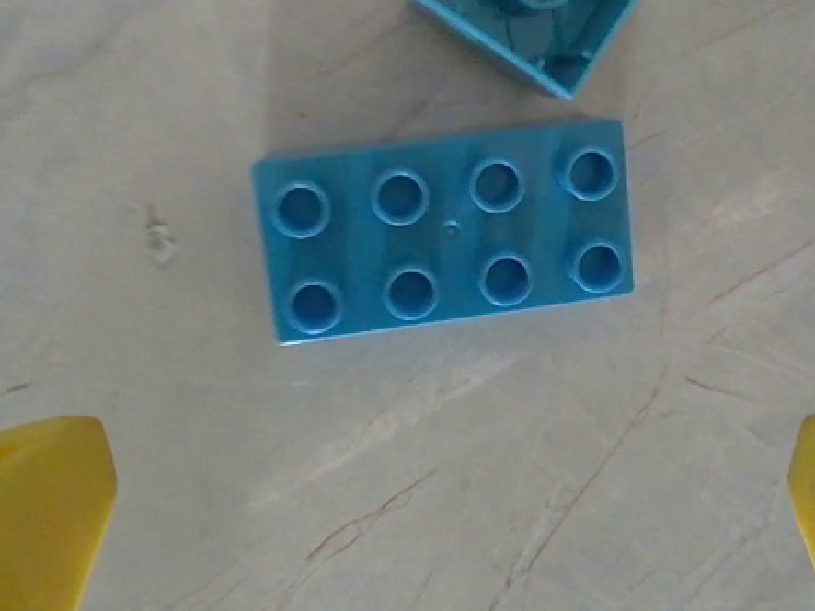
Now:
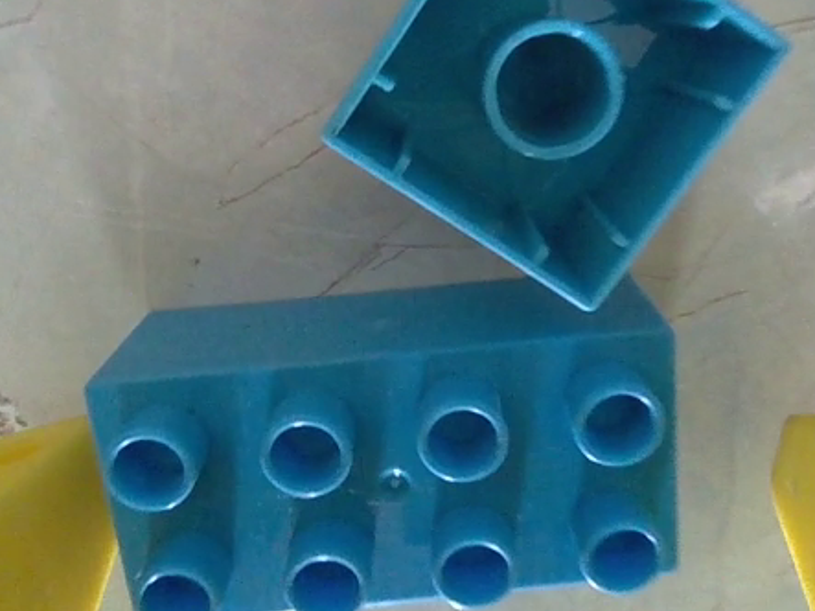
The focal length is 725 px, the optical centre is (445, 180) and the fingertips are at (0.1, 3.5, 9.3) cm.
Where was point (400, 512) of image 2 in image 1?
[454, 251]
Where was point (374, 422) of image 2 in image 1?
[438, 185]
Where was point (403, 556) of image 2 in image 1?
[458, 280]
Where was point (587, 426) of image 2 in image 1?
[572, 177]
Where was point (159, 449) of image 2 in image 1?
[307, 196]
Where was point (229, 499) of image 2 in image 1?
[343, 244]
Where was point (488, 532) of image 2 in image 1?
[514, 252]
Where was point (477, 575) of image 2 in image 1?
[508, 281]
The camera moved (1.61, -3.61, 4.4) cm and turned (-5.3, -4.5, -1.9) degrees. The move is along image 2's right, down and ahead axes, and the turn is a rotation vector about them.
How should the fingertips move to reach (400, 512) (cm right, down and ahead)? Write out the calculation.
In image 1: (454, 251)
Lens distortion: small
Corrected for the turn = (454, 251) rotated by (5.3, 4.5, 1.9) degrees = (510, 185)
Parallax in y = 185 − 512 = -327 px
Pixels from centre = 185 − 180 = 5 px
Depth = (focal length × move down − pixels from centre × move ahead) / parallax = (725 × (-3.61) − 5 × 4.4) / (-327) = (-2617.25 − 22) / (-327) = -2639.25 / (-327) = 8.1 cm
Right of the camera = (x − centre x) × depth / focal length = (400 − 445) × 8.1 / 725 = -0.5 cm
Down from the camera = (y − centre y) × depth / focal length = (512 − 180) × 8.1 / 725 = 3.7 cm
Offset = (right, down, depth) − fingertips = (-0.5, 3.7, 8.1) − (0.1, 3.5, 9.3) = (-0.6, 0.2, -1.2) cm
Would the fingertips close on that exact spot? yes
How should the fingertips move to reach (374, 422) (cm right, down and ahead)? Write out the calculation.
In image 1: (438, 185)
Lens distortion: small
Corrected for the turn = (438, 185) rotated by (5.3, 4.5, 1.9) degrees = (496, 118)
Parallax in y = 118 − 422 = -304 px
Pixels from centre = 118 − 180 = -62 px
Depth = (focal length × move down − pixels from centre × move ahead) / parallax = (725 × (-3.61) − (-62) × 4.4) / (-304) = (-2617.25 − (-272.8)) / (-304) = -2344.45 / (-304) = 7.7 cm
Right of the camera = (x − centre x) × depth / focal length = (374 − 445) × 7.7 / 725 = -0.8 cm
Down from the camera = (y − centre y) × depth / focal length = (422 − 180) × 7.7 / 725 = 2.6 cm
Offset = (right, down, depth) − fingertips = (-0.8, 2.6, 7.7) − (0.1, 3.5, 9.3) = (-0.9, -0.9, -1.6) cm
Would the fingertips close on that exact spot? maybe
